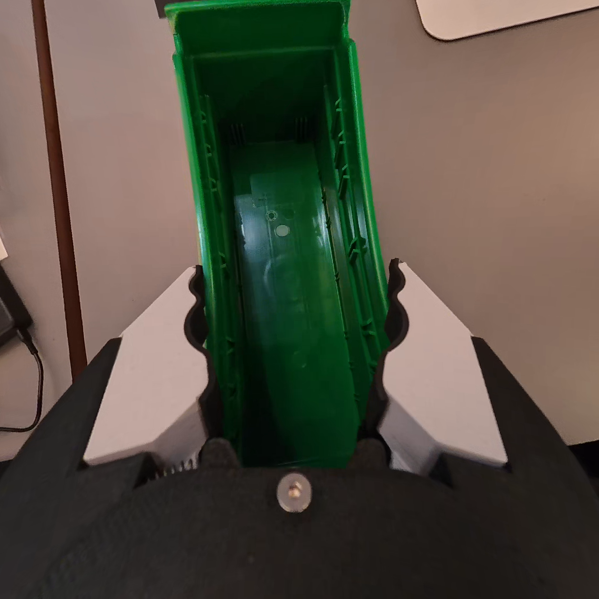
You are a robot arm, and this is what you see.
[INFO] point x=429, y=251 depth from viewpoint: 31.2 centimetres
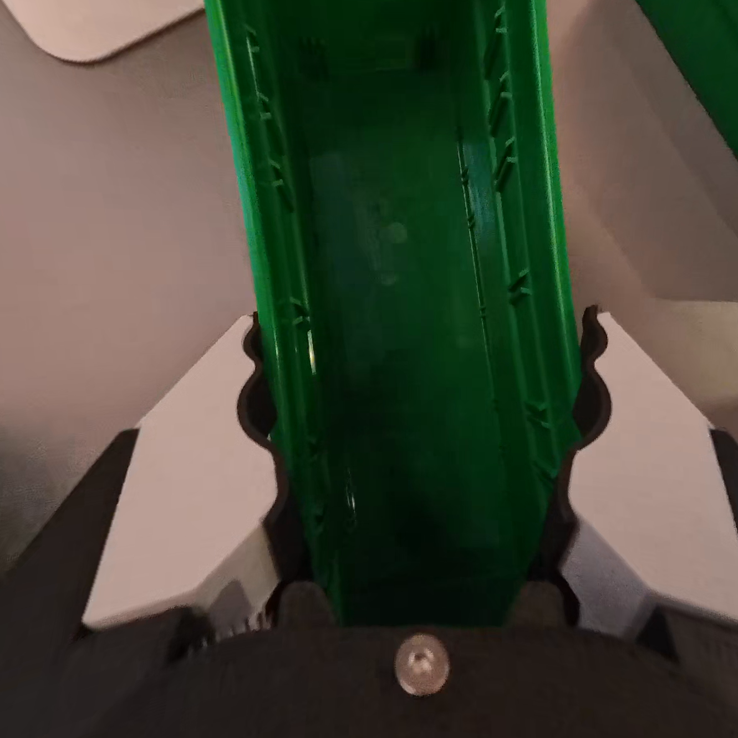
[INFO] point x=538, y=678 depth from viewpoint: 4.7 centimetres
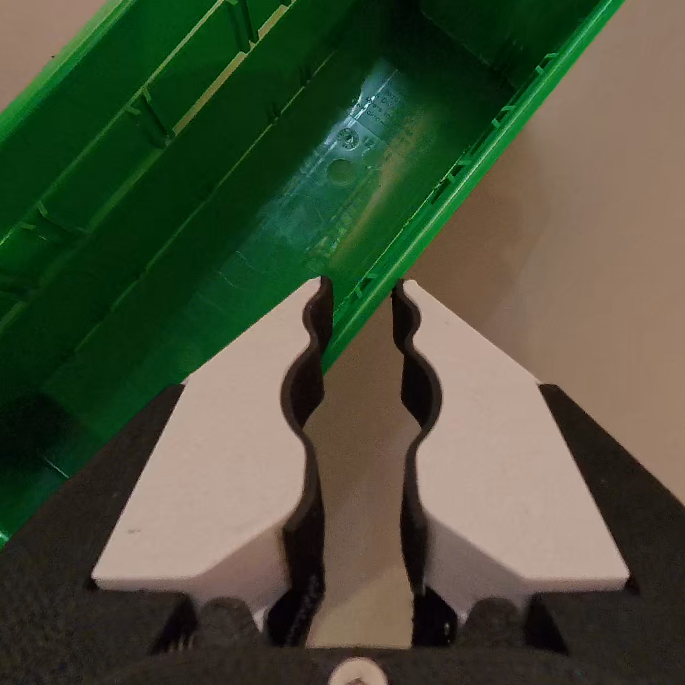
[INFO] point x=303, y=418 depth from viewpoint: 10.5 centimetres
